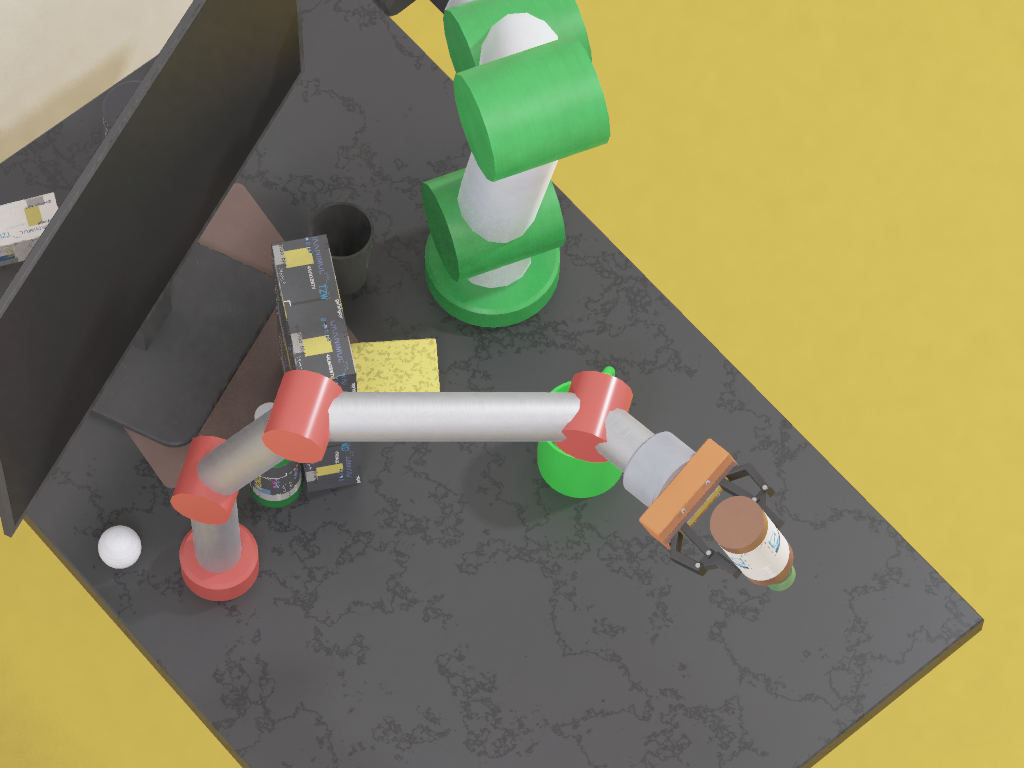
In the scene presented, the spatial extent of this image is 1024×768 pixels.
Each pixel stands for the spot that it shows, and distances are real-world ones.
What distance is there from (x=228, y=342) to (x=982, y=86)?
5.177ft

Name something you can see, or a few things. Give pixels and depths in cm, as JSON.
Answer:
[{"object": "ball", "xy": [119, 547], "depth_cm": 412.2}, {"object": "monitor", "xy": [139, 258], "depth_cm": 407.5}]

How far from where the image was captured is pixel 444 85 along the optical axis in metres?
4.42

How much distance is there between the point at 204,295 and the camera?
429.0 centimetres

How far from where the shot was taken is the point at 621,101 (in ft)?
18.01

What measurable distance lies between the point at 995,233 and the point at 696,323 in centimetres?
41.2

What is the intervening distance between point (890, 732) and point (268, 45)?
1.37m

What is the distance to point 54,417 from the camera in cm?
403.7

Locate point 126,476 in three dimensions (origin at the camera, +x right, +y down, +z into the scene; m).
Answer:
(-0.387, 0.093, 4.204)

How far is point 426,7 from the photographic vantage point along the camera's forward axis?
5.55 m

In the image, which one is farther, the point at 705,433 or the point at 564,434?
the point at 705,433

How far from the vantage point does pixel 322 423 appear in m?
3.79

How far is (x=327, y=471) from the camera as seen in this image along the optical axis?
416.5 cm

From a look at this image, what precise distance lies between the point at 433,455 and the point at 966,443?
122.7cm

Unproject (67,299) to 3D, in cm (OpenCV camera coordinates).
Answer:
(-41.7, -7.9, 392.3)

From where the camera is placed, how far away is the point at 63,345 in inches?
156.30

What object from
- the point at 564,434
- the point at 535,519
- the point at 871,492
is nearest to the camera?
the point at 564,434

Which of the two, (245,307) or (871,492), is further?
(871,492)
